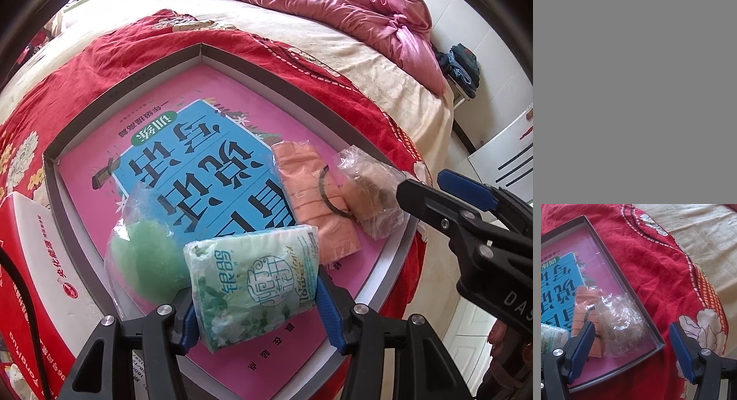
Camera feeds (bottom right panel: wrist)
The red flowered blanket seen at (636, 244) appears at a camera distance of 24.6 cm.
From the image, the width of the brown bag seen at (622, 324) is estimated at 5.1 cm.
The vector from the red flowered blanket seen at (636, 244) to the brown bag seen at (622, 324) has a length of 15.6 cm.
